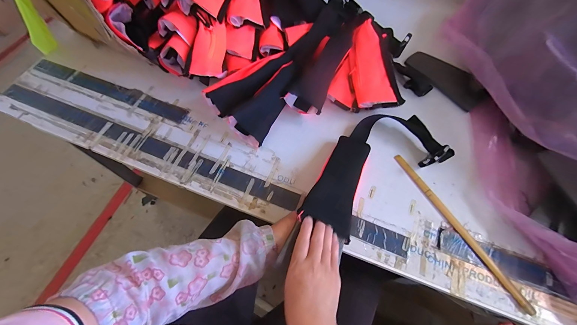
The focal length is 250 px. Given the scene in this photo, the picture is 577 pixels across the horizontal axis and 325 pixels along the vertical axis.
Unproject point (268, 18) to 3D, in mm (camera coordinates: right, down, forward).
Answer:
(-50, -356, 613)

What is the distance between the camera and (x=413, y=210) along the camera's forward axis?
0.492m

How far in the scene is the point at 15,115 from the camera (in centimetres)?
58.4

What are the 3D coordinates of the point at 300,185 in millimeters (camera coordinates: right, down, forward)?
(25, 47, 514)

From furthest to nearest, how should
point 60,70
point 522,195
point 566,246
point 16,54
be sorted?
point 16,54 > point 60,70 > point 522,195 > point 566,246

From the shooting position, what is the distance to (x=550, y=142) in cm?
45.0

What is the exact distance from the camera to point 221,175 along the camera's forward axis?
1.714ft

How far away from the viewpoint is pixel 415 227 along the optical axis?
47.7cm

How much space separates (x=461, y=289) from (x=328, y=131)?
38.8 centimetres

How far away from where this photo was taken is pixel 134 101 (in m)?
0.598

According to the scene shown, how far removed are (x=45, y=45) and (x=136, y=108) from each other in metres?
0.308

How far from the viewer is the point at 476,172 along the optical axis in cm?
52.4

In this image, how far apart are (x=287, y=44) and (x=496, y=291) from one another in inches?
25.86

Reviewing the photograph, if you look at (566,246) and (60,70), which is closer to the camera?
(566,246)

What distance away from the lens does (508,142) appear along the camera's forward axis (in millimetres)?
538

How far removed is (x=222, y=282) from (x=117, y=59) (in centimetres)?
72.0

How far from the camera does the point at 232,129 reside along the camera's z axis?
0.550 meters

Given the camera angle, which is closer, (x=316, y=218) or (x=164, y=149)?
(x=316, y=218)

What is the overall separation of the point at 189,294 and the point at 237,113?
339 millimetres

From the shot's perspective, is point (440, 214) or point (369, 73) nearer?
point (440, 214)

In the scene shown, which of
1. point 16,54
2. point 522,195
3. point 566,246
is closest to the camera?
point 566,246

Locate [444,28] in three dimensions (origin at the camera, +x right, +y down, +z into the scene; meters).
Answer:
(0.431, -0.369, 0.684)

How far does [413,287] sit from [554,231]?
0.673m
